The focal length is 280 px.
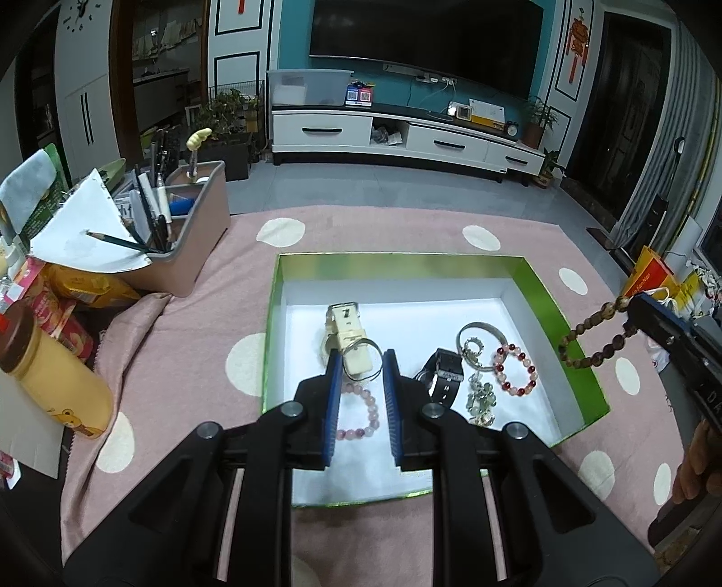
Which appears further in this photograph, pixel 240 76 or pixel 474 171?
pixel 474 171

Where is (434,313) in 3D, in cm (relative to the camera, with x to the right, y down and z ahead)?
(8.3, 3.0, 30.6)

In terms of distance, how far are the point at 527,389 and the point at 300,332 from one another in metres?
0.25

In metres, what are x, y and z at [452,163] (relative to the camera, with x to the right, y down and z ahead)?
(0.640, -0.862, 1.737)

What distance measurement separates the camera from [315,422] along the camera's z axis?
7.8 cm

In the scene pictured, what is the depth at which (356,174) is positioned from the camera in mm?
1592

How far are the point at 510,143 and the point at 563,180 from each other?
1156 mm

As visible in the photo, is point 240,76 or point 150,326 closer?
point 150,326

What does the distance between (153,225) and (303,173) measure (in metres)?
1.42

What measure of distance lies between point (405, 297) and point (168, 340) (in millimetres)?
267

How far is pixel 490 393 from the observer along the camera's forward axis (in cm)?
23.5

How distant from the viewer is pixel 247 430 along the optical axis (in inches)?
2.88

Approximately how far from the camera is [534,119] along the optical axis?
1.67m

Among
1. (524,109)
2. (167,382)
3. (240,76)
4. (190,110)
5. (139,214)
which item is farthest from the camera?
(190,110)

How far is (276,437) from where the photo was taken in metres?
0.07

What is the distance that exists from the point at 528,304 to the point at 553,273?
0.618 ft

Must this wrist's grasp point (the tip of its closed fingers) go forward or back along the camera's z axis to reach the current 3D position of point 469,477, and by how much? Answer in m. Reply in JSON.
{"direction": "back", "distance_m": 0.079}

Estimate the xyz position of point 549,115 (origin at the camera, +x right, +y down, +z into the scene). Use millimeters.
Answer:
(1575, -1429, 1583)

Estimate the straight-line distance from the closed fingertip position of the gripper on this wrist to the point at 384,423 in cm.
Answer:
11.9

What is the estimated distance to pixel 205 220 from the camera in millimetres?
310

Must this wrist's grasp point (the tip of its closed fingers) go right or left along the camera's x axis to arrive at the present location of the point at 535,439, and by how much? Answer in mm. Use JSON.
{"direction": "right", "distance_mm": 50}

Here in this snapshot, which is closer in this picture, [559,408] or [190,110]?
[559,408]

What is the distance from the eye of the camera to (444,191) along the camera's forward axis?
1.58m

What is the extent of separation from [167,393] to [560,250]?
26.20 inches

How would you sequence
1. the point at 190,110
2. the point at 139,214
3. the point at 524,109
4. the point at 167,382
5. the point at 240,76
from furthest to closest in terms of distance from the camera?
the point at 190,110
the point at 524,109
the point at 240,76
the point at 139,214
the point at 167,382

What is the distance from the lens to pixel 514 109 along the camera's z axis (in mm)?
1662

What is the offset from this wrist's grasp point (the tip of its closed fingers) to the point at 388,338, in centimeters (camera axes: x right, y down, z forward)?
(2.8, 1.8, 14.7)
